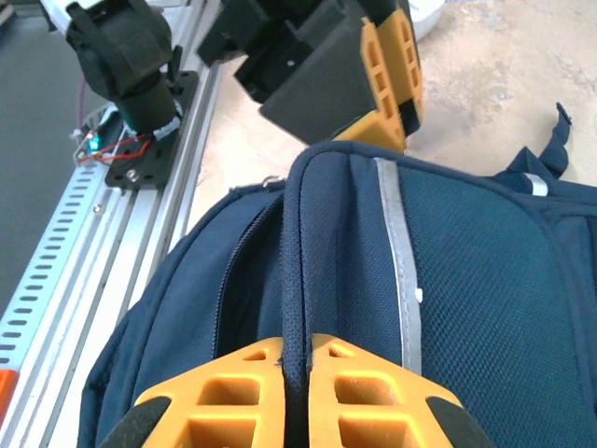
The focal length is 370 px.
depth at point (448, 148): 39.6 cm
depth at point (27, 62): 57.2 cm
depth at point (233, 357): 7.8 cm
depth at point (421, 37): 50.3 cm
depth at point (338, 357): 8.0 cm
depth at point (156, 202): 39.5 cm
